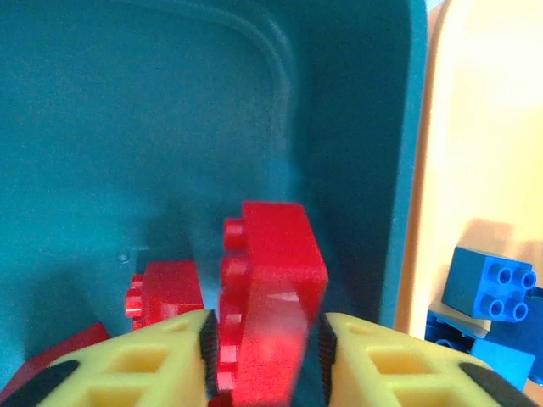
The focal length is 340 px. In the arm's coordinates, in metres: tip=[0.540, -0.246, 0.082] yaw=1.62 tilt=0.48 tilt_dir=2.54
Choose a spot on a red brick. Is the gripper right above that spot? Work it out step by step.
Red brick: pixel (276, 263)
Going straight down, the gripper lands at: (268, 328)
Gap right in the image ≈ -0.002 m
Gap up in the image ≈ 0.021 m
Image right, in the arm's axes = (cos(yaw), sin(yaw)) = (cos(1.62), sin(1.62)) = (-0.049, 0.999)
Image up, in the arm's axes = (-sin(yaw), cos(yaw)) = (-0.999, -0.049)
Move = gap right × image right + gap up × image up = -0.002 × (-0.049, 0.999) + 0.021 × (-0.999, -0.049) = (-0.021, -0.003) m
Goal = tip + move = (0.540, -0.246) + (-0.021, -0.003) = (0.519, -0.249) m
Distance to move = √((-0.021)² + (-0.003)²) = 0.021 m
Lined up (within 0.02 m)? 0.021 ≥ 0.02, so no
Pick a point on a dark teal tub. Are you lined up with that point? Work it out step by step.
Dark teal tub: pixel (127, 127)
Going straight down, the gripper lands at: (268, 328)
Gap right in the image ≈ -0.041 m
Gap up in the image ≈ 0.062 m
Image right, in the arm's axes = (cos(yaw), sin(yaw)) = (cos(1.62), sin(1.62)) = (-0.049, 0.999)
Image up, in the arm's axes = (-sin(yaw), cos(yaw)) = (-0.999, -0.049)
Move = gap right × image right + gap up × image up = -0.041 × (-0.049, 0.999) + 0.062 × (-0.999, -0.049) = (-0.060, -0.044) m
Goal = tip + move = (0.540, -0.246) + (-0.060, -0.044) = (0.480, -0.290) m
Distance to move = √((-0.060)² + (-0.044)²) = 0.074 m
Lined up (within 0.02 m)? 0.074 ≥ 0.02, so no
